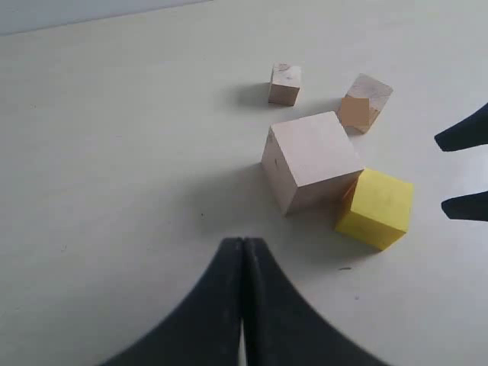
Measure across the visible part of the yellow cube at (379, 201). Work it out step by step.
Real size ≈ 8.0 cm
Edge pixels: (365, 242), (389, 176)
Size in the image = √((389 - 365)² + (242 - 176)²) = 70 px
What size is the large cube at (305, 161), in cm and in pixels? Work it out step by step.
Real size ≈ 10.6 cm
Edge pixels: (266, 172), (354, 149)
Size in the image = √((354 - 266)² + (172 - 149)²) = 91 px
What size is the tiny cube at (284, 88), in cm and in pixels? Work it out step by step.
Real size ≈ 5.2 cm
Edge pixels: (282, 103), (288, 65)
Size in the image = √((288 - 282)² + (103 - 65)²) = 38 px
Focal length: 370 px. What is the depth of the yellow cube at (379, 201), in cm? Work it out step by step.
Distance = focal length · real size / size in the image = 370 · 8.0 / 70 = 42.3 cm
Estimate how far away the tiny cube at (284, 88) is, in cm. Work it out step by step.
Distance = focal length · real size / size in the image = 370 · 5.2 / 38 = 50.6 cm
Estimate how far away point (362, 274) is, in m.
0.418
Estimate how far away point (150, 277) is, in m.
0.395
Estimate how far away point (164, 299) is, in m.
0.385
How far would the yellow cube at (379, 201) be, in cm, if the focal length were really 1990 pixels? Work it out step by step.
Distance = focal length · real size / size in the image = 1990 · 8.0 / 70 = 227.4 cm
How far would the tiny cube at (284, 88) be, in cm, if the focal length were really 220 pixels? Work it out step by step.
Distance = focal length · real size / size in the image = 220 · 5.2 / 38 = 30.1 cm
